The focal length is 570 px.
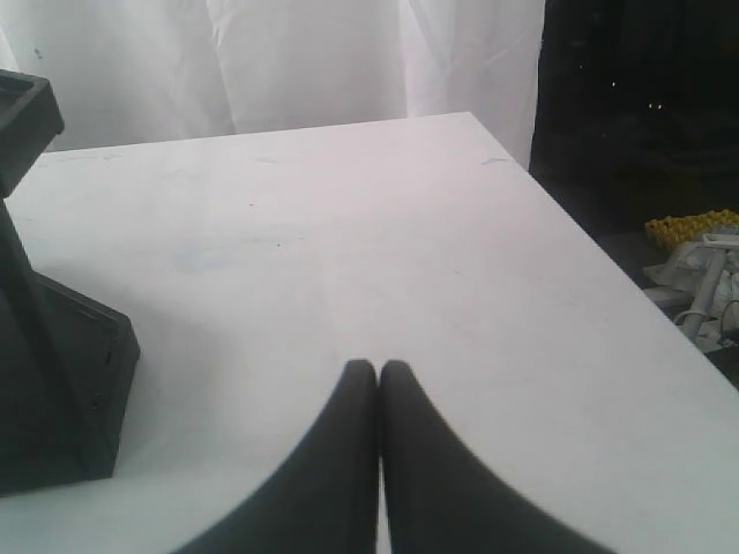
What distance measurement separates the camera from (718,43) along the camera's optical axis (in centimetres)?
151.8

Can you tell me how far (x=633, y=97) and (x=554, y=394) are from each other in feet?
5.123

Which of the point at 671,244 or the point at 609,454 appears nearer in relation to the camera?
the point at 609,454

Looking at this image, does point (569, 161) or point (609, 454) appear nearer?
point (609, 454)

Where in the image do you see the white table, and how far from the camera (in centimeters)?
(405, 230), 49.0 centimeters

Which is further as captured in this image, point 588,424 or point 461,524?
point 588,424

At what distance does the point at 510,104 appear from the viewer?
81.3cm

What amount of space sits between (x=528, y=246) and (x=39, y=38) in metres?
0.642

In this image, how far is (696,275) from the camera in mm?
861

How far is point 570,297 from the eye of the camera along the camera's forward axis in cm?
40.0

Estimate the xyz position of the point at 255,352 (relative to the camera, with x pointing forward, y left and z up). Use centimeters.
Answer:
(36.9, 7.3, -6.5)

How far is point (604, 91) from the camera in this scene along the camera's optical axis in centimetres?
161.8

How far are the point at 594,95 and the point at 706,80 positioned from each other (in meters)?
0.290

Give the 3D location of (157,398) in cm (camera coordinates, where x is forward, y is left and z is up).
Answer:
(33.9, 12.5, -8.7)

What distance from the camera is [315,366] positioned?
13.92 inches

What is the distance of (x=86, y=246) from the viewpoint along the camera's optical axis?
49.5 cm

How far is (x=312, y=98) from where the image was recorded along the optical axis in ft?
2.556

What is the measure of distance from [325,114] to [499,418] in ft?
1.883
